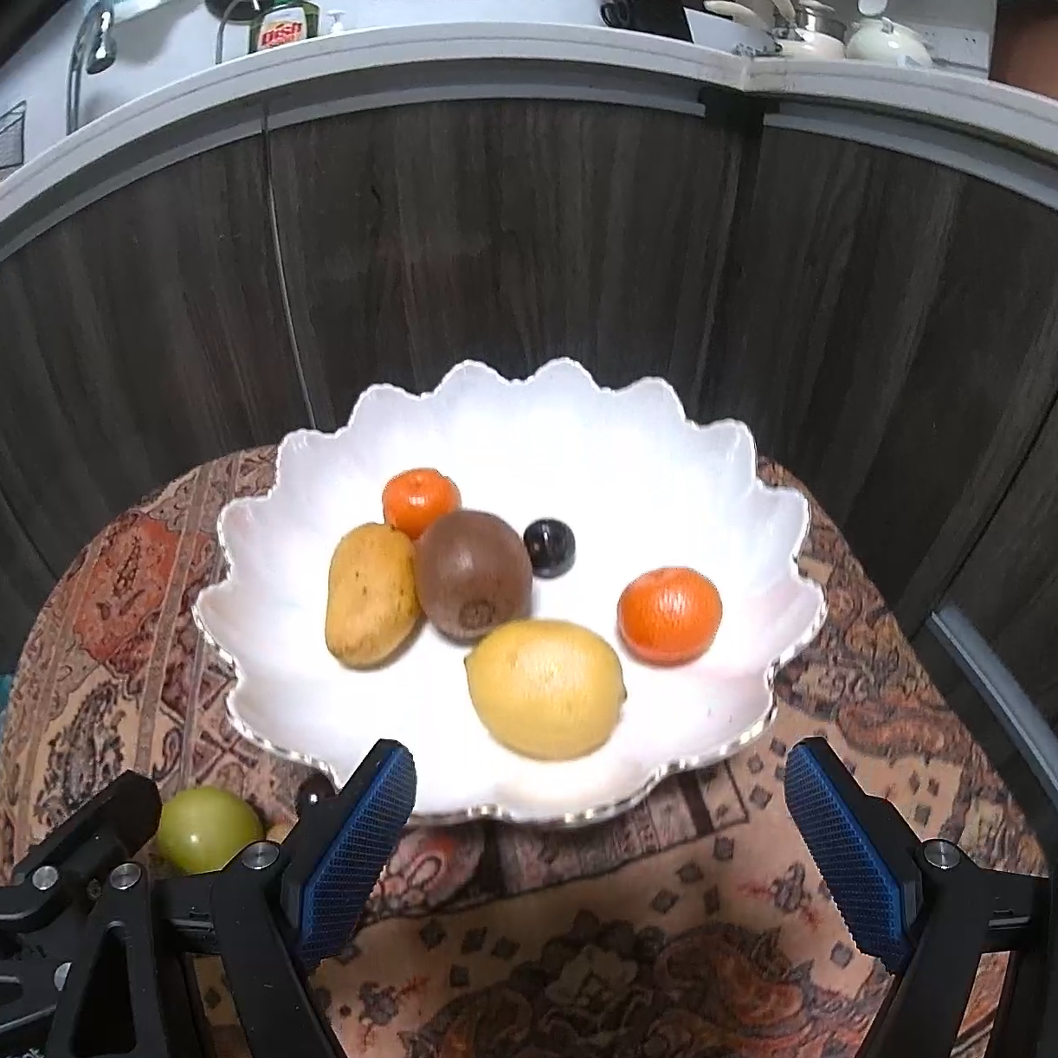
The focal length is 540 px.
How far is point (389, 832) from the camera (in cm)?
9.5
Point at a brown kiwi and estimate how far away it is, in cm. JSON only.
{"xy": [473, 568], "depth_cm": 22.5}
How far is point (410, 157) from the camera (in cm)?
30.7
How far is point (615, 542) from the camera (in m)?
0.302
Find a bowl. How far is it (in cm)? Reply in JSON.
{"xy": [651, 490], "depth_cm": 30.8}
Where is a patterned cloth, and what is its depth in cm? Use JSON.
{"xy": [666, 963], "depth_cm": 16.7}
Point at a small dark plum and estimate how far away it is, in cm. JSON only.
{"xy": [550, 545], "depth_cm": 27.3}
